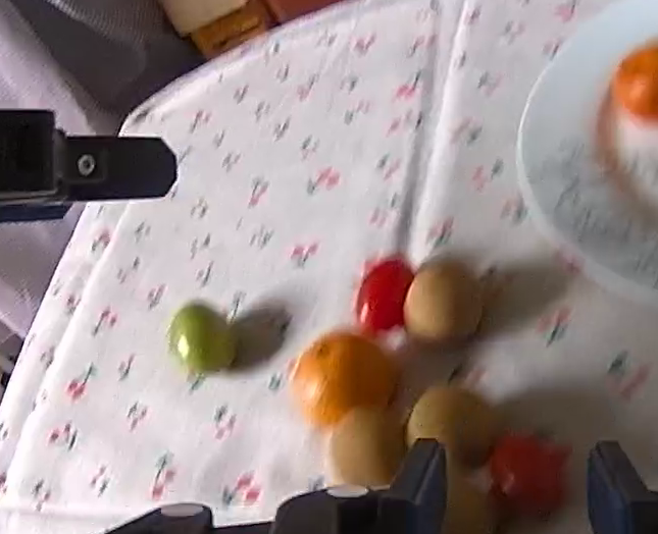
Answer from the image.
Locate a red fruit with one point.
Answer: 525,470
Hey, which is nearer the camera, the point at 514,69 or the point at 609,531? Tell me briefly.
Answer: The point at 609,531, I think.
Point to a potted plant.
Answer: I can't find the potted plant in this picture.
